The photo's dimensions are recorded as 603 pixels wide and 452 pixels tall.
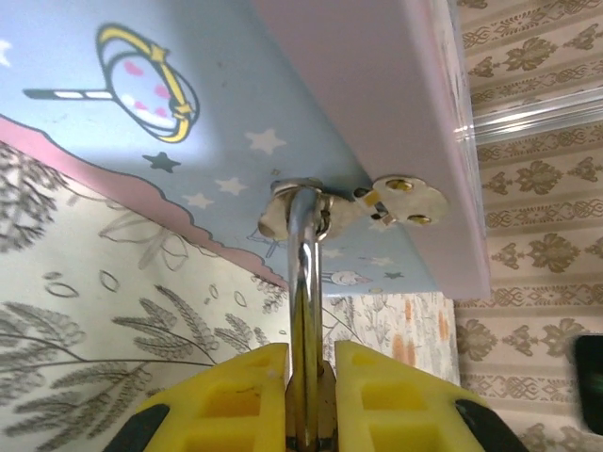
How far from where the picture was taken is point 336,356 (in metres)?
0.081

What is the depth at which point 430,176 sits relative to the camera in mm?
68

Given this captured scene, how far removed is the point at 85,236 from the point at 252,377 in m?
0.047

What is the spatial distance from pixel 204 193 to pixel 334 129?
0.119 feet

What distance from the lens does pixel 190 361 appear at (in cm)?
10.1

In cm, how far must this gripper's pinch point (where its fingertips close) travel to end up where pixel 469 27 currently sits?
59.8

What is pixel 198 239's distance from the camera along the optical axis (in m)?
0.105

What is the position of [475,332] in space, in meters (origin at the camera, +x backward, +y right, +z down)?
(-0.621, 0.290, 0.181)

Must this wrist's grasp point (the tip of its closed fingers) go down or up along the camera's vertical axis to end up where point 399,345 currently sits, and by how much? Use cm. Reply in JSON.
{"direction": "down", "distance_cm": 5.8}

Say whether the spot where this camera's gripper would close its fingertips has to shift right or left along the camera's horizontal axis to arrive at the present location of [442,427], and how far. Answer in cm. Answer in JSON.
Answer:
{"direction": "right", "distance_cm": 2.0}

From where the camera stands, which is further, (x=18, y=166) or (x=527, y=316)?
(x=527, y=316)

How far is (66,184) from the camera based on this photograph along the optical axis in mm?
77

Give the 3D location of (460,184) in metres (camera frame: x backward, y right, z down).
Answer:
(-0.070, 0.030, -0.008)

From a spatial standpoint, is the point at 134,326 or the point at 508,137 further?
the point at 508,137

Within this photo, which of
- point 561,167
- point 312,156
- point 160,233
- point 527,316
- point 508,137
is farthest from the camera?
point 508,137

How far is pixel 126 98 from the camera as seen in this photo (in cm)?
6.0

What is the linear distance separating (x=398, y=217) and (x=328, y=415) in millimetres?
44

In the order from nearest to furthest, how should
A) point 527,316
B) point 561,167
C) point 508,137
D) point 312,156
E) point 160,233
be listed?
point 312,156 → point 160,233 → point 527,316 → point 561,167 → point 508,137

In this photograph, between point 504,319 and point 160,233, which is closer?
point 160,233

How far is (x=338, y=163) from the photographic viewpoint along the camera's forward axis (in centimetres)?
7.0

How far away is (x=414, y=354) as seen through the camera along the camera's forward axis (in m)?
0.325

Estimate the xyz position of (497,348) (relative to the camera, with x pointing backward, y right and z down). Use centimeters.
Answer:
(-59.7, 31.7, 20.1)

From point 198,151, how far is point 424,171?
4.3 centimetres

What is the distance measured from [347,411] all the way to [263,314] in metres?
0.076

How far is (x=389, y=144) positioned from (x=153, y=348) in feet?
0.244

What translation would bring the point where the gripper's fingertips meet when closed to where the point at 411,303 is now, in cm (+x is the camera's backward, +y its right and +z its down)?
(-24.8, 9.7, 3.8)

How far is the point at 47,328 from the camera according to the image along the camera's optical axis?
0.071m
